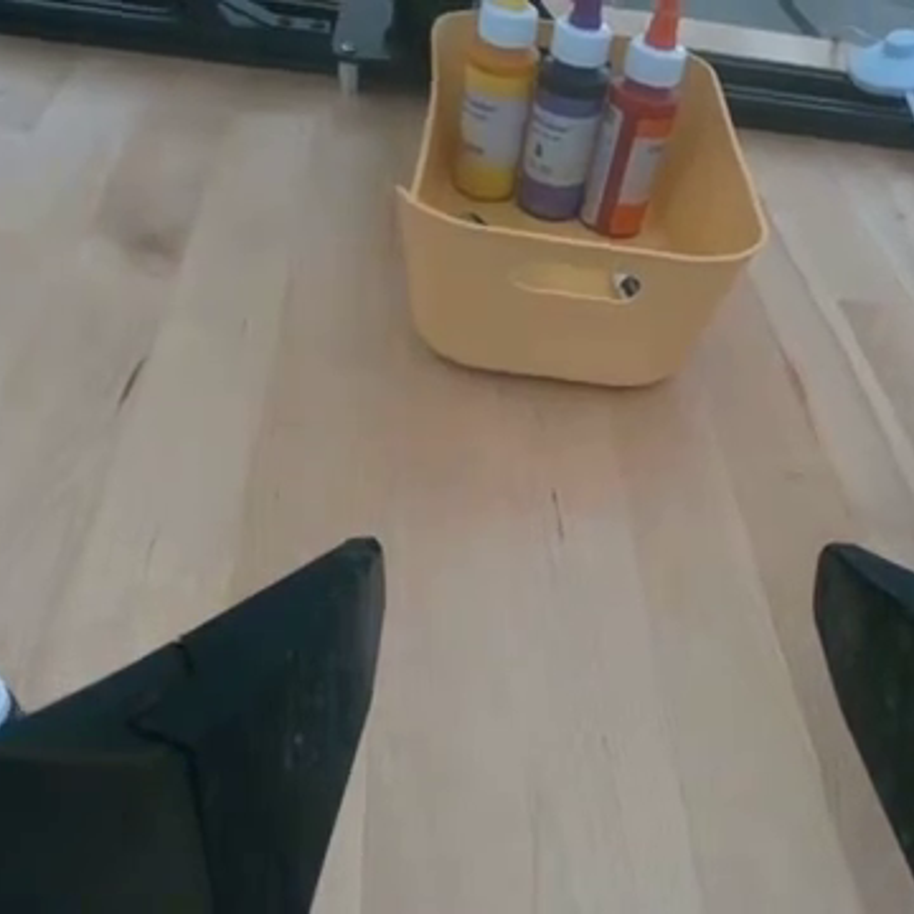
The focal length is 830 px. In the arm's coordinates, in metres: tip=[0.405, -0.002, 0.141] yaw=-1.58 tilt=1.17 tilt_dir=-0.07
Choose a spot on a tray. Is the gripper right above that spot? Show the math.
Tray: pixel (580, 255)
Where the gripper would land: below the image
Error right in the image: about 0.016 m
Error up in the image: about 0.190 m
Image right, in the arm's axes = (cos(yaw), sin(yaw)) = (cos(-1.58), sin(-1.58)) = (-0.009, -1.000)
Image up, in the arm's axes = (-sin(yaw), cos(yaw)) = (1.000, -0.009)
Move = error right * image right + error up * image up = 0.016 * (-0.009, -1.000) + 0.190 * (1.000, -0.009) = (0.190, -0.018) m
Target = tip + move = (0.405, -0.002) + (0.190, -0.018) = (0.595, -0.020) m
Distance to move = sqrt(0.190^2 + (-0.018)^2) = 0.191 m
Lined up (within 0.02 m)? 0.191 >= 0.02, so no
